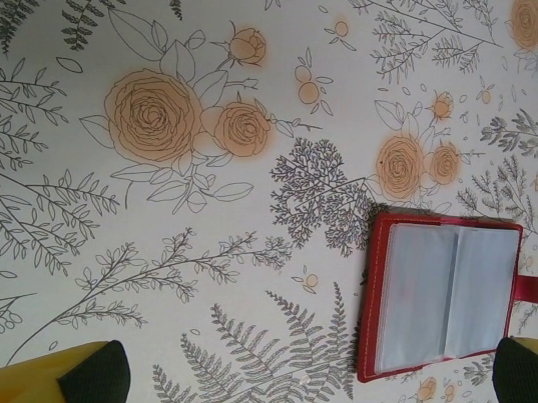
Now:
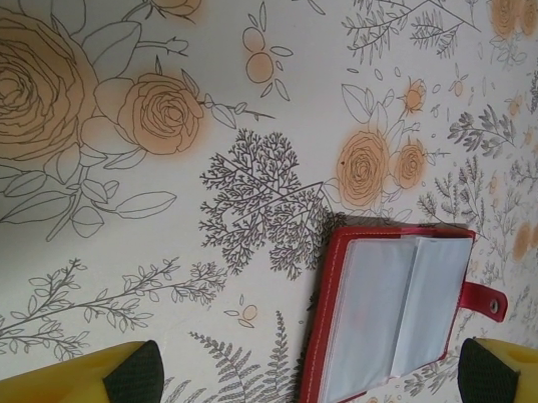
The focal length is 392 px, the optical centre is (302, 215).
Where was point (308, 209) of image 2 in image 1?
[354, 199]
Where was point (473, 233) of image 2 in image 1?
[520, 227]
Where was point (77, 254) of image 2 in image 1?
[190, 224]
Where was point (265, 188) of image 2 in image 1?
[319, 181]
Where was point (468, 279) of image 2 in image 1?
[522, 273]
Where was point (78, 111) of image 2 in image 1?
[191, 129]
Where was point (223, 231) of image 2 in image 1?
[288, 213]
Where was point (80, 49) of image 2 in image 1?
[192, 90]
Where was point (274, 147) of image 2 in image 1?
[323, 150]
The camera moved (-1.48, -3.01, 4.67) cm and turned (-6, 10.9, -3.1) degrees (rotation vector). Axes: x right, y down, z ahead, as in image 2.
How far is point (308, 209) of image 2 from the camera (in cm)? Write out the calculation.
In image 1: (354, 199)
Lens distortion: small
With the camera's turn undone = (354, 199) rotated by (6, -10.9, 3.1) degrees = (281, 159)
Shift in y = 159 - 209 = -50 px
Pixels from centre = 159 - 215 = -56 px
Depth = (focal length * move down - pixels from centre * move ahead) / shift = (392 * (-3.01) - (-56) * 4.67) / (-50) = (-1179.92 - (-261.52)) / (-50) = -918.4 / (-50) = 18.4 cm
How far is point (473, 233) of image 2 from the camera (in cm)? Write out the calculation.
In image 1: (520, 227)
Lens distortion: small
With the camera's turn undone = (520, 227) rotated by (6, -10.9, 3.1) degrees = (431, 195)
Shift in x = 431 - 473 = -42 px
Pixels from centre = 431 - 302 = 129 px
Depth = (focal length * move right - pixels from centre * move ahead) / shift = (392 * (-1.48) - 129 * 4.67) / (-42) = (-580.16 - 602.43) / (-42) = -1182.59 / (-42) = 28.2 cm
